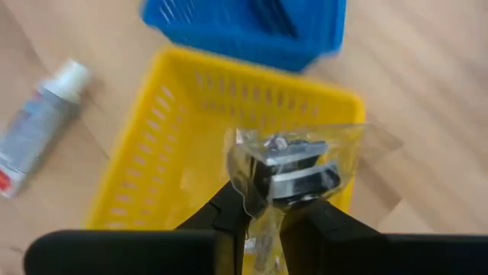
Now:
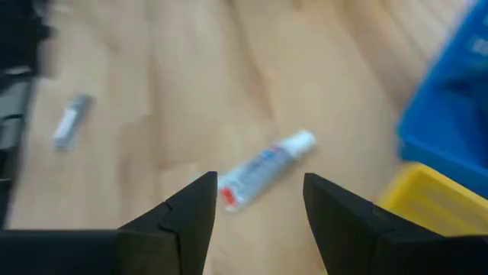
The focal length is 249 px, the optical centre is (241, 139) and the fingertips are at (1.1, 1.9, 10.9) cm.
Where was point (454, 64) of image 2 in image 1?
out of view
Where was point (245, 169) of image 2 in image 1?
[6, 136]
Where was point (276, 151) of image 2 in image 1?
[42, 99]
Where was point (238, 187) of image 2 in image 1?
[5, 163]
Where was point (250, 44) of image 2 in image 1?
out of view
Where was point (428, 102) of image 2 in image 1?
out of view
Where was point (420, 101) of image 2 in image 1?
out of view
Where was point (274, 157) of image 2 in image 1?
[41, 108]
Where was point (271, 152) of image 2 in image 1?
[35, 102]
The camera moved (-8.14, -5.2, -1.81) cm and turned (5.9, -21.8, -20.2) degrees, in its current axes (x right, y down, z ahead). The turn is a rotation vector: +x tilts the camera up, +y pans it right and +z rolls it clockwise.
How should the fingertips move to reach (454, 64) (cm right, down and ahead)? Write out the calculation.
Same point in image 1: out of view, so can't triangulate
Depth by eye ≈ 21.7 cm
Right of the camera ≈ 18.8 cm
Down from the camera ≈ -6.6 cm
Offset = (right, down, depth) − fingertips = (18.8, -6.6, 21.7) − (1.1, 1.9, 10.9) = (17.7, -8.5, 10.8) cm
Between the fingers? no
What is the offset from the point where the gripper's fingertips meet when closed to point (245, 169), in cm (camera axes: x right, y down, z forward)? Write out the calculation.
Same point in image 1: (6, 136)
Lens distortion: small
Without the rotation = (6, 136) rotated by (-5.9, 21.8, 20.2) degrees = (150, 111)
Disparity in x = 150 − 245 = -95 px
Pixels from centre = 150 − 241 = -91 px
Depth = (focal length × move right − pixels from centre × move ahead) ÷ disparity = (249 × (-8.14) − (-91) × (-1.81)) ÷ (-95) = (-2026.86 − 164.71) ÷ (-95) = -2191.57 ÷ (-95) = 23.1 cm
Right of the camera = (x − centre x) × depth ÷ focal length = (245 − 241) × 23.1 ÷ 249 = 0.4 cm
Down from the camera = (y − centre y) × depth ÷ focal length = (169 − 139) × 23.1 ÷ 249 = 2.8 cm
Offset = (right, down, depth) − fingertips = (0.4, 2.8, 23.1) − (1.1, 1.9, 10.9) = (-0.7, 0.9, 12.2) cm
Between the fingers? no
